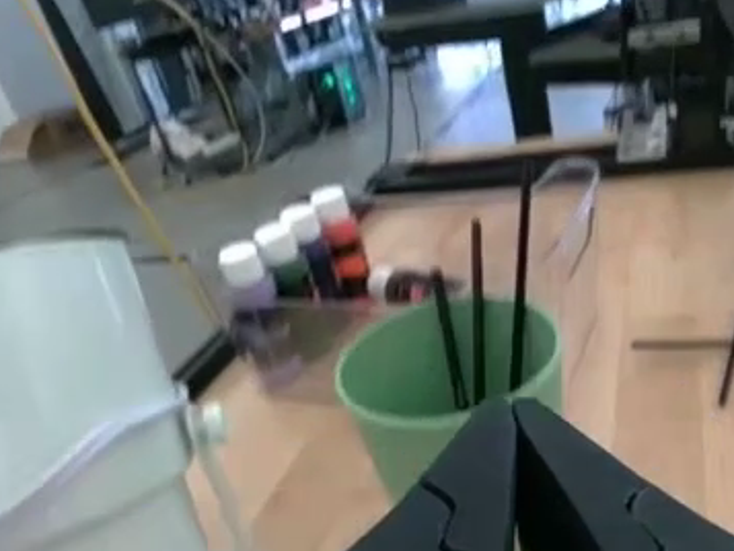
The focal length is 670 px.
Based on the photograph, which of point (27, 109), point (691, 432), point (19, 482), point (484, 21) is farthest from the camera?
point (27, 109)

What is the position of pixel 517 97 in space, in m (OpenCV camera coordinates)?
(0.270, -0.317, 1.178)

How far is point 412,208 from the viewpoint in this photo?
75.5 centimetres

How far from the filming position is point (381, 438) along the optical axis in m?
0.226

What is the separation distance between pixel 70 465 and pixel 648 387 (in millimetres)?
309

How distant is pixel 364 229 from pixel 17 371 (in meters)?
0.527

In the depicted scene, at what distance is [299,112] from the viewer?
191.09 inches

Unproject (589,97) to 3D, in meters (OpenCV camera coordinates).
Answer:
(0.370, -0.296, 1.084)

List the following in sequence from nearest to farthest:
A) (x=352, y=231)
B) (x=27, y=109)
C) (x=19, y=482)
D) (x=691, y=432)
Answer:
1. (x=19, y=482)
2. (x=691, y=432)
3. (x=352, y=231)
4. (x=27, y=109)

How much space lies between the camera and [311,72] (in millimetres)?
4863

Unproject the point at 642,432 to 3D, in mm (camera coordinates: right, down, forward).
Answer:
(152, 86, 348)

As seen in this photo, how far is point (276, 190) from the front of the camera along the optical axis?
3931 millimetres

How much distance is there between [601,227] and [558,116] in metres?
0.625

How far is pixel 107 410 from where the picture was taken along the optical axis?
234 millimetres

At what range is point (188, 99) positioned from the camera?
4.925m

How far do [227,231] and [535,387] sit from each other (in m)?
3.353

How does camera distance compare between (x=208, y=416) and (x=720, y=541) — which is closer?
(x=720, y=541)

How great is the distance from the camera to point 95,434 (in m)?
0.218

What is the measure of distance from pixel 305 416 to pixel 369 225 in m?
0.331

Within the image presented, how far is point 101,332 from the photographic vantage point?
0.241 metres

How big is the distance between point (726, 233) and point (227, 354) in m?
0.418

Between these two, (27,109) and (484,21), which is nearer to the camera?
(484,21)

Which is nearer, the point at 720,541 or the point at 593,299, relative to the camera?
the point at 720,541
